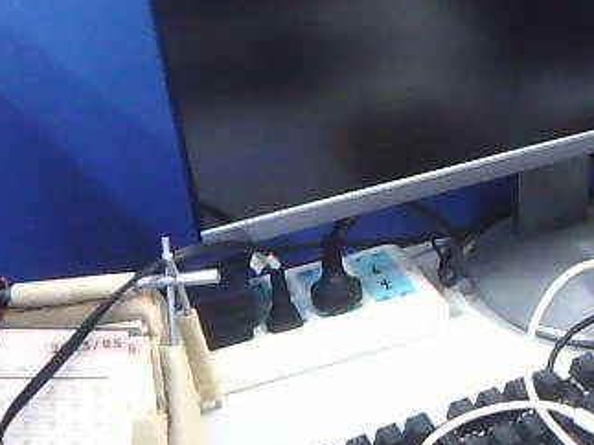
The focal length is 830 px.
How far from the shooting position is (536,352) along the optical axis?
23.34 inches

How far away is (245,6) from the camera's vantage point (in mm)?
458

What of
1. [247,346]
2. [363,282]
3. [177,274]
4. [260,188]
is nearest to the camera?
[177,274]

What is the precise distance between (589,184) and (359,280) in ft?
0.915

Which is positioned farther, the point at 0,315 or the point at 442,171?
the point at 442,171

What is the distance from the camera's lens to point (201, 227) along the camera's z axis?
0.510 metres

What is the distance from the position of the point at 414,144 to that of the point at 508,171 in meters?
0.073

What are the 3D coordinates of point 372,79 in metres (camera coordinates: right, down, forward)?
(0.046, -0.086, 0.498)

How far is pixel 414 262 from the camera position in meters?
0.713

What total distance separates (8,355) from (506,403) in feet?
0.921

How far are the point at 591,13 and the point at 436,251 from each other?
26.0 centimetres

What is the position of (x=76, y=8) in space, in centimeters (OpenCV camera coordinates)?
(-15.3, -14.8, 57.0)

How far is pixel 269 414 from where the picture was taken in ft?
1.885

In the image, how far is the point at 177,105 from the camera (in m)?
0.473

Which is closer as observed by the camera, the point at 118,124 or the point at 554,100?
the point at 554,100

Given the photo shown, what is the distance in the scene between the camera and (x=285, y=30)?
1.541 feet

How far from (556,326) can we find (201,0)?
0.341 m

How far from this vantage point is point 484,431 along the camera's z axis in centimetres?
49.2

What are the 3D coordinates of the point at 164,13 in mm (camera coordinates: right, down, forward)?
(-72, -114, 448)

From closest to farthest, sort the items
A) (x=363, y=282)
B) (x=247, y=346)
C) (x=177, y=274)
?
1. (x=177, y=274)
2. (x=247, y=346)
3. (x=363, y=282)

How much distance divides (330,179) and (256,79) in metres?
0.082

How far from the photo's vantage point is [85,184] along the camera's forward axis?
24.89 inches

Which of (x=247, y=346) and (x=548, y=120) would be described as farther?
(x=247, y=346)
